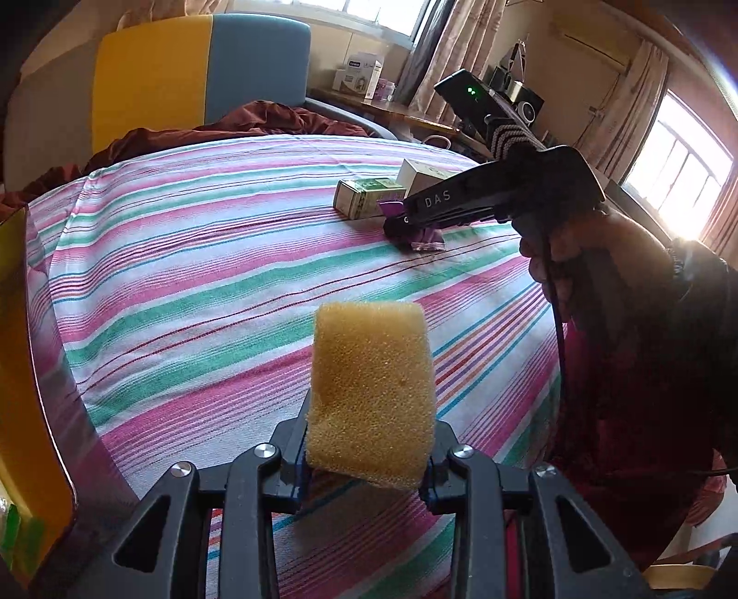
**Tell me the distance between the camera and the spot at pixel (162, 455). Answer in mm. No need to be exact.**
about 91 millimeters

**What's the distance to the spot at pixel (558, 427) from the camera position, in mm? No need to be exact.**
about 159 millimeters

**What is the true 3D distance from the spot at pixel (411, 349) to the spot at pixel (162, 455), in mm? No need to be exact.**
about 114 millimeters

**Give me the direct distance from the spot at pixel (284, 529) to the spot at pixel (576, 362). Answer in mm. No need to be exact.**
about 231 millimeters

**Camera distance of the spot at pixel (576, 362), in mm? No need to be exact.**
about 181 millimeters

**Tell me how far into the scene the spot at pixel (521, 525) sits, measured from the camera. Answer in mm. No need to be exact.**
about 57 millimeters

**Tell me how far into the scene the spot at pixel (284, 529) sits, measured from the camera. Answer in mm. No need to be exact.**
about 89 millimeters

